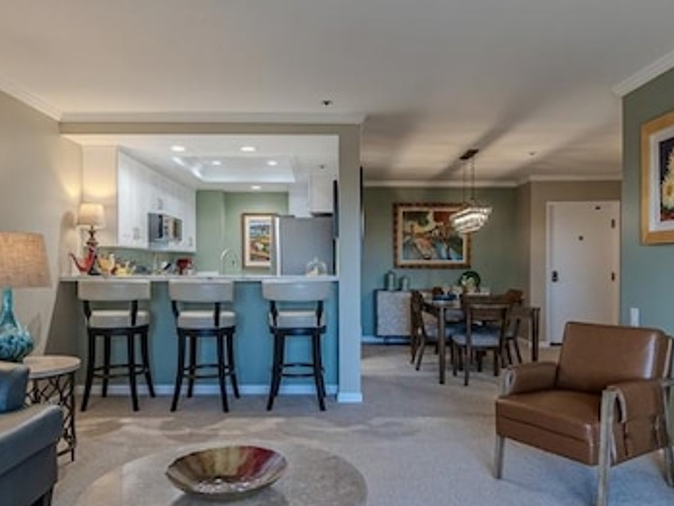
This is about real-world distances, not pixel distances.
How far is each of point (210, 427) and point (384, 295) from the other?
13.9 feet

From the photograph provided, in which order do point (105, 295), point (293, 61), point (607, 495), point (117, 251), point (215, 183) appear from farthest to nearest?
point (215, 183) → point (117, 251) → point (105, 295) → point (293, 61) → point (607, 495)

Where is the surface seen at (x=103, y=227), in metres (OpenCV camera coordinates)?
(-2.05, -0.21, 4.72)

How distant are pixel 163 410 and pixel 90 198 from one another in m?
1.99

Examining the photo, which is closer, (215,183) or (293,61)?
(293,61)

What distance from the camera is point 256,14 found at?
2.66 meters

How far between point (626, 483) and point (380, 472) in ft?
4.27

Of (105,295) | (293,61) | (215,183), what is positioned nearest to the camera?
(293,61)

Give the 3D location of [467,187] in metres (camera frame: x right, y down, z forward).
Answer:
(1.97, -0.98, 8.11)

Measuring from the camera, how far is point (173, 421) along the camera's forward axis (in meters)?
3.85

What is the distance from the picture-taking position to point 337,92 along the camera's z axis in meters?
3.84

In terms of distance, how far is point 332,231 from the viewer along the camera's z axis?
590cm

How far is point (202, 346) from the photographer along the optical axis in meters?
4.64

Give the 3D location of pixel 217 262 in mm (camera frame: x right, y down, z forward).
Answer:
(-1756, 156, 7889)

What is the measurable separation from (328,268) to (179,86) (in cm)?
278

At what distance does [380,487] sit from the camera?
275 cm

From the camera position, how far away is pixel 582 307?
7561 mm

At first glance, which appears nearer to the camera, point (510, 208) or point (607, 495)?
point (607, 495)

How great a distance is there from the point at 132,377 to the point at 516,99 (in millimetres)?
3580

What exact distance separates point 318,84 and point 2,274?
7.37 feet

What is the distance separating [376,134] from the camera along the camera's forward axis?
16.7ft

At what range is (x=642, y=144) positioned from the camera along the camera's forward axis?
352cm

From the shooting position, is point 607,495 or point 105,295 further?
point 105,295
